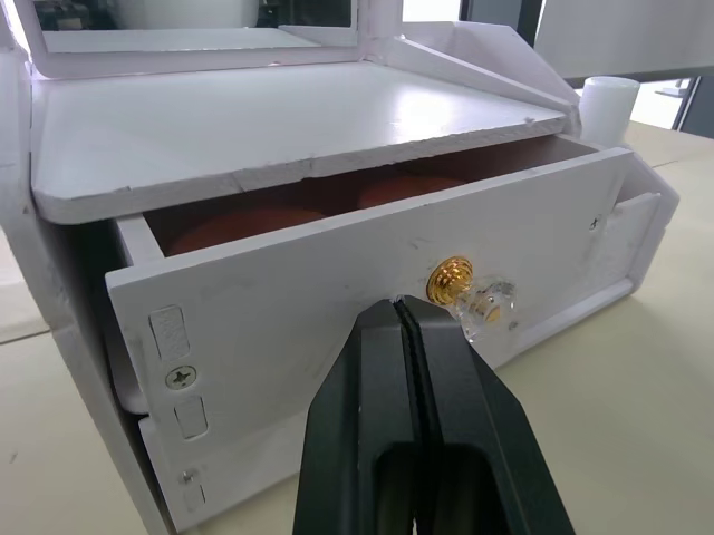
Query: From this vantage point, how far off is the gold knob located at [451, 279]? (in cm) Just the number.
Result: 11.1
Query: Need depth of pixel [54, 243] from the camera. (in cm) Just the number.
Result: 8.8
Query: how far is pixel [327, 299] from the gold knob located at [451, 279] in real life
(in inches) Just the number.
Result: 1.4
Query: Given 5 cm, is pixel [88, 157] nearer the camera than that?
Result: No
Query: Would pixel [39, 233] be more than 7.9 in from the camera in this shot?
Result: No
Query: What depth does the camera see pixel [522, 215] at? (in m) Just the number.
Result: 0.117
